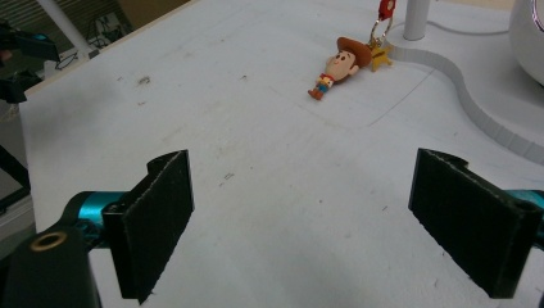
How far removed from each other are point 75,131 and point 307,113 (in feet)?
0.959

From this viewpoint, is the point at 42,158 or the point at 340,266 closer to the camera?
the point at 340,266

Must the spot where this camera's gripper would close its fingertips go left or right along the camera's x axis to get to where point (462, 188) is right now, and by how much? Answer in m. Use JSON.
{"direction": "right", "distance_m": 0.045}

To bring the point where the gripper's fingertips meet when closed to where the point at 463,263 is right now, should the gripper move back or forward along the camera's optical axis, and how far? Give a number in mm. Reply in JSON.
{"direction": "back", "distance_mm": 35}

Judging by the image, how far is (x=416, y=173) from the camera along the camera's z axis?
0.098 meters

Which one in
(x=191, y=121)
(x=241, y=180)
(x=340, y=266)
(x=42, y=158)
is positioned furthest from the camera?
(x=42, y=158)

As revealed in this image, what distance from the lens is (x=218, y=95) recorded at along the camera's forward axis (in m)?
0.323

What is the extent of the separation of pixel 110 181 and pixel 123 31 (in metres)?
2.055

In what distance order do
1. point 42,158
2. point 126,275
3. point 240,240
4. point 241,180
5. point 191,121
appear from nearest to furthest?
point 126,275 < point 240,240 < point 241,180 < point 191,121 < point 42,158

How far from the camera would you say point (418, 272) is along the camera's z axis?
0.160 meters

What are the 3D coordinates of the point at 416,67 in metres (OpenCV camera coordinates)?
(0.144, -0.086, 0.276)

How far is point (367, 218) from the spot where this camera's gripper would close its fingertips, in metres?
0.101

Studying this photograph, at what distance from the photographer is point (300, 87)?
0.296 m

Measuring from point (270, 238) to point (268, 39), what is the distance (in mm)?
285

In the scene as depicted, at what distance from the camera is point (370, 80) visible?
279mm

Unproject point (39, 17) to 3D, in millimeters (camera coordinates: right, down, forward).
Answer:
(-1854, -1086, 2210)

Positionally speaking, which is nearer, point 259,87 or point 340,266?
point 340,266

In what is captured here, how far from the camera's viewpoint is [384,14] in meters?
0.259

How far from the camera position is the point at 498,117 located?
0.202m

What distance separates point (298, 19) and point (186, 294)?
14.47 inches

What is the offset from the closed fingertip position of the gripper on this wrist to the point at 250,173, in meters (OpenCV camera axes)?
(-0.027, 0.011, 0.124)

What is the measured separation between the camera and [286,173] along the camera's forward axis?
228 millimetres

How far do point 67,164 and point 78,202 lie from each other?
29.3 centimetres

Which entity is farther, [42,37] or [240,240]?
[42,37]

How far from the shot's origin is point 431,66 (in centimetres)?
27.1

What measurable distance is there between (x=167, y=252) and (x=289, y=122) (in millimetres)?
200

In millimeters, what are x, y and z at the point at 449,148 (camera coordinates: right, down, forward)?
(134, -4, 209)
